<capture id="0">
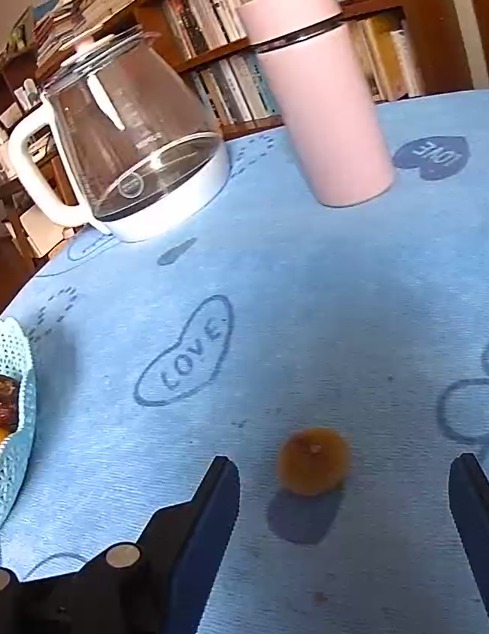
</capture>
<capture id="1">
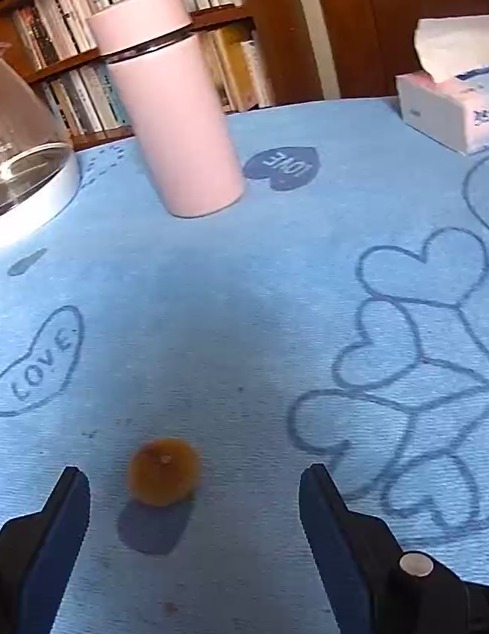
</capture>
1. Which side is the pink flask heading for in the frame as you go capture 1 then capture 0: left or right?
right
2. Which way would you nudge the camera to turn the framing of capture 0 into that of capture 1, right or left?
right
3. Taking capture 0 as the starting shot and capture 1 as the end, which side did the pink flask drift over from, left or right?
right
